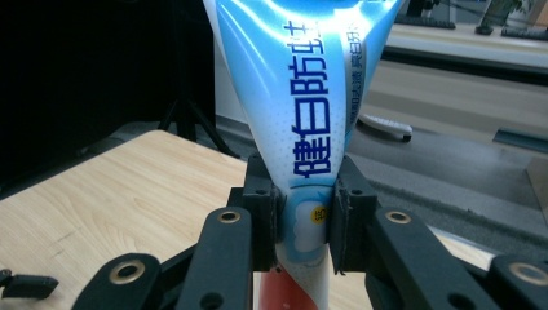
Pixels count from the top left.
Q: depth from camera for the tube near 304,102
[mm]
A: I'd say 76 millimeters.
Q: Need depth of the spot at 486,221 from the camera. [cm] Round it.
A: The spot at 486,221 sits about 130 centimeters away.
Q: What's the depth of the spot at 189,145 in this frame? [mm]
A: I'd say 588 millimeters.
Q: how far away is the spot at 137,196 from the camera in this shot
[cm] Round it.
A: 45 centimeters from the camera.
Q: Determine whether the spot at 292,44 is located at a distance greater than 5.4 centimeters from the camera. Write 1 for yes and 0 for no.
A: 1
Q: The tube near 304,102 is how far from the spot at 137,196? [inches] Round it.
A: It's about 17 inches.
